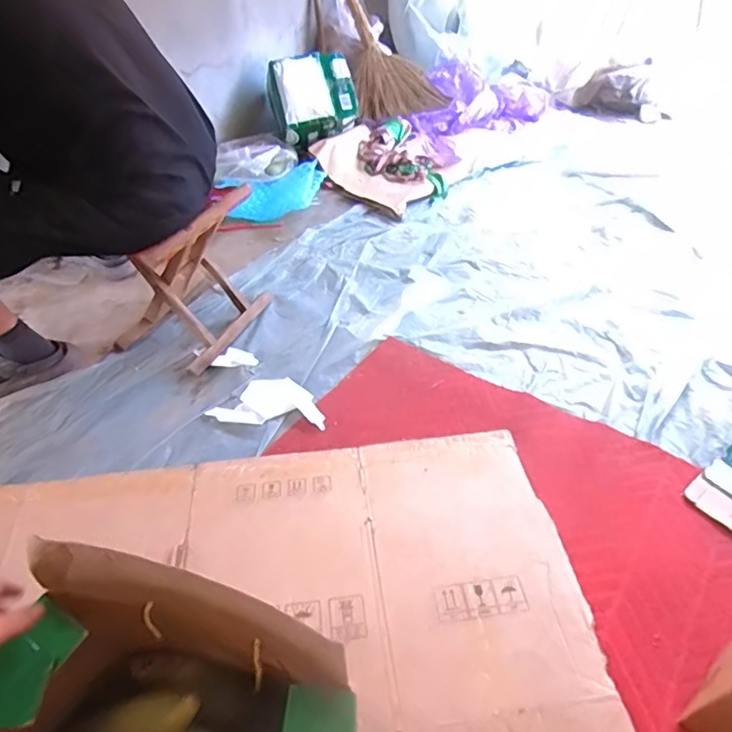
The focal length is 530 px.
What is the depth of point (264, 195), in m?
1.659
